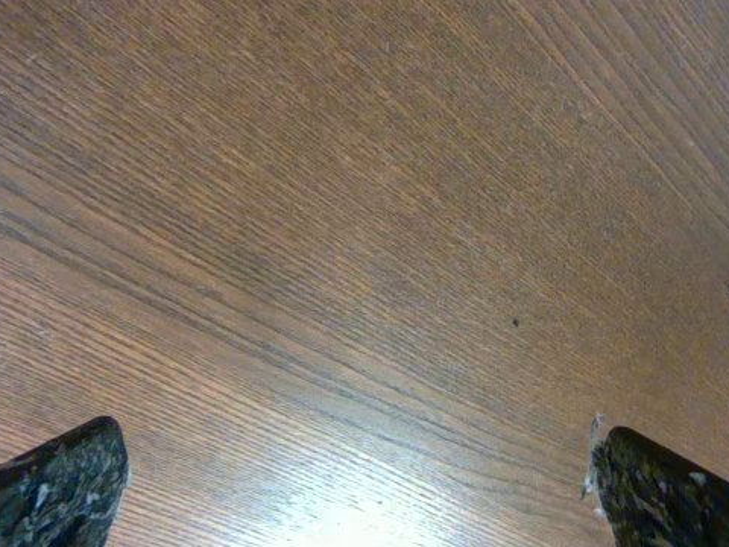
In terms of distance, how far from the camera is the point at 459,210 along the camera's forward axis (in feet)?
0.648

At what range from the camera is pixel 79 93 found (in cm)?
15.2

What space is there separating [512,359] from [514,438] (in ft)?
0.131

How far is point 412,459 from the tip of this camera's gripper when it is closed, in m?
0.129

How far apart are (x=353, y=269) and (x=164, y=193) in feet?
0.233

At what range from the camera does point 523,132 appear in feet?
0.655

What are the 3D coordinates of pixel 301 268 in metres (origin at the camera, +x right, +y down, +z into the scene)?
(-0.023, -0.002, 0.183)

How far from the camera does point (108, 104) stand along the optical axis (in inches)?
6.08

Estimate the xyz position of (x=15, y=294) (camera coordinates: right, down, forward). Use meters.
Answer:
(-0.110, 0.007, 0.157)

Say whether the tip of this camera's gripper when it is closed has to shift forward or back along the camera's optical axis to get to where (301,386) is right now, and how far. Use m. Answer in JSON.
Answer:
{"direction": "forward", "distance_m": 0.097}

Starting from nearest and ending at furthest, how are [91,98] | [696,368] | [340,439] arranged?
[91,98], [340,439], [696,368]

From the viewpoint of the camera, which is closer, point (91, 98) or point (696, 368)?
point (91, 98)

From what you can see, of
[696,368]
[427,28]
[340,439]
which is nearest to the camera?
[427,28]

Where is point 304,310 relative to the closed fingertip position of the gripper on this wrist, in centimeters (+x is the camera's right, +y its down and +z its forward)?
(-2.3, -2.0, 9.1)

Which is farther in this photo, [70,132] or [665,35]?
[665,35]

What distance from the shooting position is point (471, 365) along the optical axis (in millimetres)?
214

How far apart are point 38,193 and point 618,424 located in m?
0.270

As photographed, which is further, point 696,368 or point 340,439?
point 696,368

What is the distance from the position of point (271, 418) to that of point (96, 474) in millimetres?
108

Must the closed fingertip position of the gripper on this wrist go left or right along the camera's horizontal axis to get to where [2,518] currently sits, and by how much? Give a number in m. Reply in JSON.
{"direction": "left", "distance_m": 0.048}

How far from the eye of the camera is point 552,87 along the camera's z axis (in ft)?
0.655

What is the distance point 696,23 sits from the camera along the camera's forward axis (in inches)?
8.47

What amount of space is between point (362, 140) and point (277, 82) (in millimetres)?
35

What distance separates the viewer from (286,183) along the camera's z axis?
17.5cm

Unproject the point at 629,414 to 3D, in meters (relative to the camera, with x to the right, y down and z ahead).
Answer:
(0.136, 0.072, 0.249)

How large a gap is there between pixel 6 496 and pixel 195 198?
0.382 ft

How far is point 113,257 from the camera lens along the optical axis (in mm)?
163
